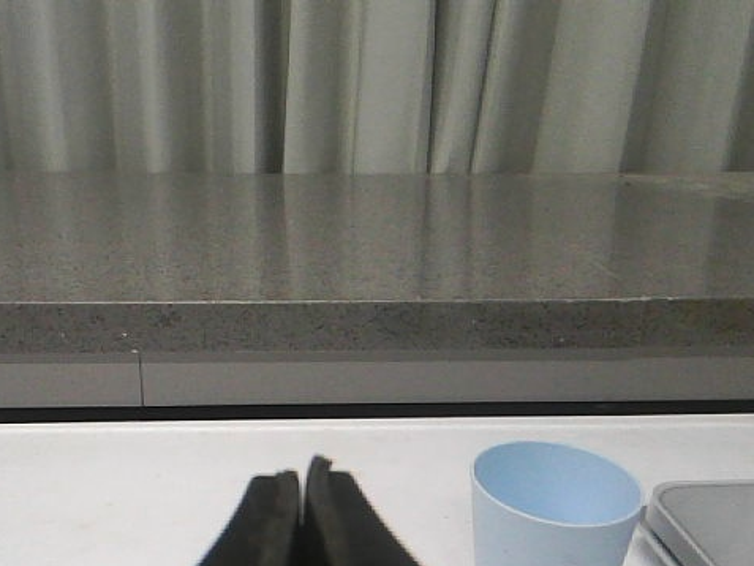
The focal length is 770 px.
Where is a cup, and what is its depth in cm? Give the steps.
Pixel: (552, 546)
Edge pixels: (475, 550), (626, 550)
Size in the image = 626 - 475 = 151 px
Real size ≈ 6.7 cm
Depth = focal length * real size / size in the image = 770 * 6.7 / 151 = 34.2 cm
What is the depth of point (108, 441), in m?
0.565
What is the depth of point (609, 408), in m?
0.621
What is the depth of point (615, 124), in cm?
99.0
